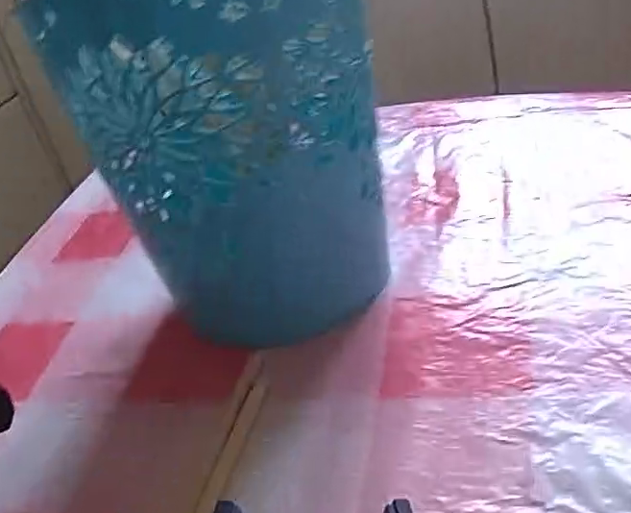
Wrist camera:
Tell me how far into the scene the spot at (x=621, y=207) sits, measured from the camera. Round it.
It's 0.26 meters away.
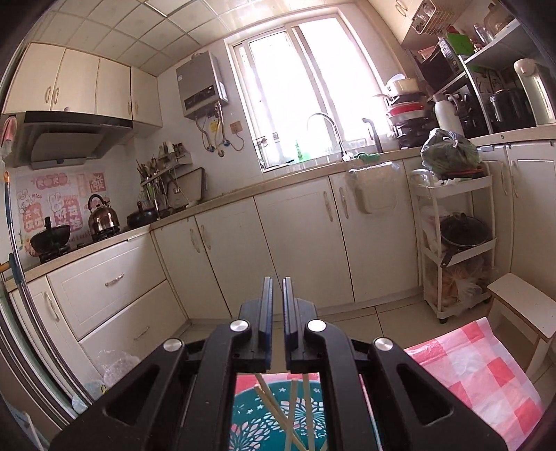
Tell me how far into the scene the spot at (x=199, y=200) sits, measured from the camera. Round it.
It's 1.54 meters away.
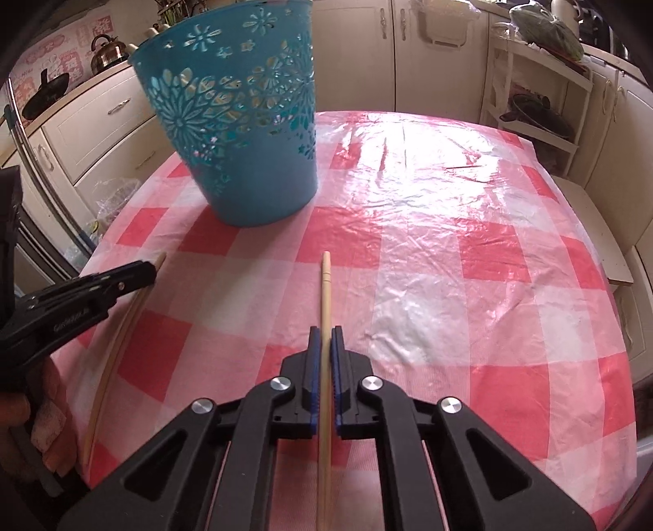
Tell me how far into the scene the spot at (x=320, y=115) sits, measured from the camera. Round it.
It's 0.32 meters away.
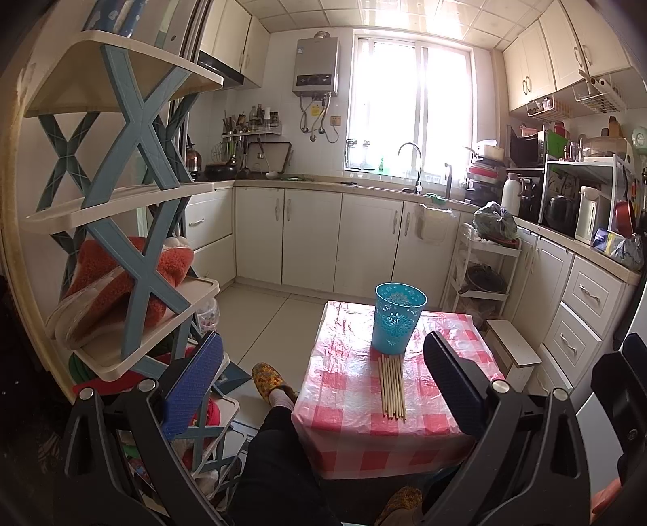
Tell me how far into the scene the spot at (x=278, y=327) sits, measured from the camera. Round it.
It's 1.41 meters away.
